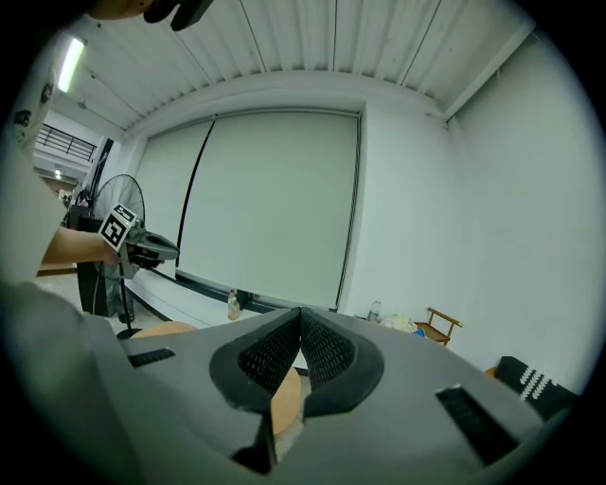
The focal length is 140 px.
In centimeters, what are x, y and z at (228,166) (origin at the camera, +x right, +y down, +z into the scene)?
(-76.9, -76.1, 126.5)

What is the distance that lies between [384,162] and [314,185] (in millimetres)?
606

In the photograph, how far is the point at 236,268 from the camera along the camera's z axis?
48.65 inches

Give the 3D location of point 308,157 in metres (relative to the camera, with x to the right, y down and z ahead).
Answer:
(0.039, -0.765, 1.207)

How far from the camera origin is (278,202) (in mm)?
1217

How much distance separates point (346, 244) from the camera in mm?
1170

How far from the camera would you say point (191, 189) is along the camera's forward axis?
1295 millimetres

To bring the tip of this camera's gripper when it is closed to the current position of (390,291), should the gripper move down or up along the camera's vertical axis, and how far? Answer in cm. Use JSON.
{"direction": "down", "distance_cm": 31.7}

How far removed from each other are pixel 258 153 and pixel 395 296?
171.9cm

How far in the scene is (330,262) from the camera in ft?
3.860

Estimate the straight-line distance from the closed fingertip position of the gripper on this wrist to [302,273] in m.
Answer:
1.109

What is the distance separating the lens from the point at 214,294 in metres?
1.372

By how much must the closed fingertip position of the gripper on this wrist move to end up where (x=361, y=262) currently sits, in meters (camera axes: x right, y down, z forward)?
(0.405, 0.101, 0.840)

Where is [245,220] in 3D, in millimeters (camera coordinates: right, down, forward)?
(-529, -186, 1236)

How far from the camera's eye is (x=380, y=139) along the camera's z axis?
0.952 m

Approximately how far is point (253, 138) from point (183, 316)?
1.947m

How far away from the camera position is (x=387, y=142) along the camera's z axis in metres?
0.945

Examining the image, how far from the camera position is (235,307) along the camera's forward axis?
3.559ft

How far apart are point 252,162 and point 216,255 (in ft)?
3.175

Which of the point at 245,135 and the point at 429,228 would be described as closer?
the point at 429,228

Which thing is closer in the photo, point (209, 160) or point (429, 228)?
point (429, 228)

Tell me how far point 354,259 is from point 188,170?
1994mm

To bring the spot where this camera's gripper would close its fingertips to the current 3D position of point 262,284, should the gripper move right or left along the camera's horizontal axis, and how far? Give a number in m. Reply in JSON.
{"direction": "left", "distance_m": 0.360}

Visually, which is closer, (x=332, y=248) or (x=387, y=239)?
(x=387, y=239)

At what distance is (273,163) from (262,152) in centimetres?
17.5
